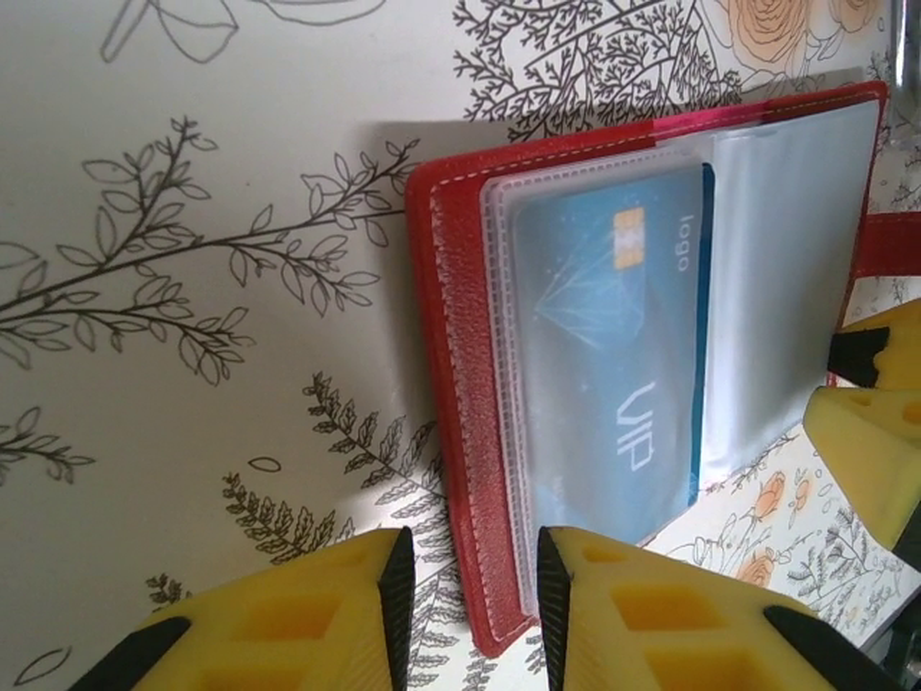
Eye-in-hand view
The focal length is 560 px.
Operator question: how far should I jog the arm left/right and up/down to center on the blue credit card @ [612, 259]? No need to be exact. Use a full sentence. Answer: Lining the jaws up with the blue credit card requires a translation of 3 centimeters right and 4 centimeters up.
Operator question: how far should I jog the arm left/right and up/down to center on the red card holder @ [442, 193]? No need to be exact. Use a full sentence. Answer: Lining the jaws up with the red card holder @ [442, 193] requires a translation of 1 centimeter left and 6 centimeters up.
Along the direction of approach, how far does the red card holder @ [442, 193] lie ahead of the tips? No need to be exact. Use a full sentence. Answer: Only counting the approach direction, the red card holder @ [442, 193] is forward of the fingertip plane by 2 centimeters.
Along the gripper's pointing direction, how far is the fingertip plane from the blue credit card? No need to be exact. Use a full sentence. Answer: The axial distance from the jaws to the blue credit card is 3 centimeters.
